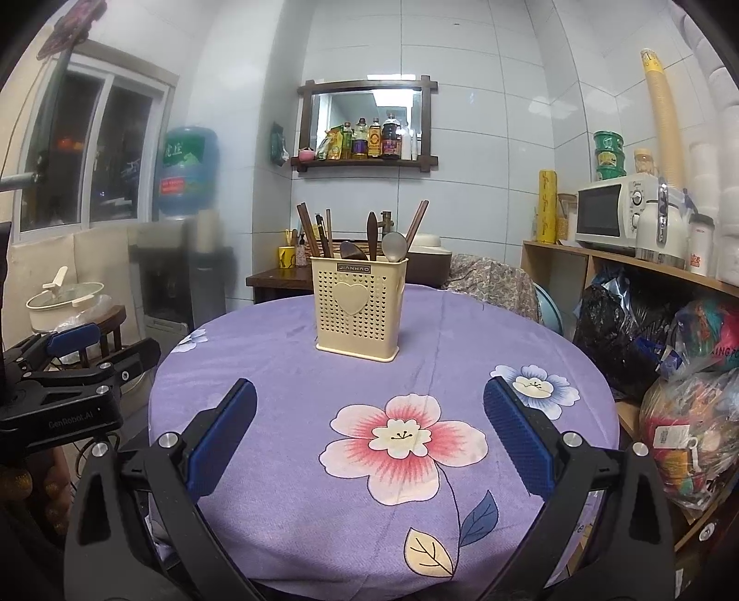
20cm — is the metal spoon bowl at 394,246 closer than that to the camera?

no

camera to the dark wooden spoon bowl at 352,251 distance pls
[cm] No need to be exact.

42cm

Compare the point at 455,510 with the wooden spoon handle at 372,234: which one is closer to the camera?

the point at 455,510

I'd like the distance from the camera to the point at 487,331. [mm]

557mm

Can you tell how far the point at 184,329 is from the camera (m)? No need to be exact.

0.97m

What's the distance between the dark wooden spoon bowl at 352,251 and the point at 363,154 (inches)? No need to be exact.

43in

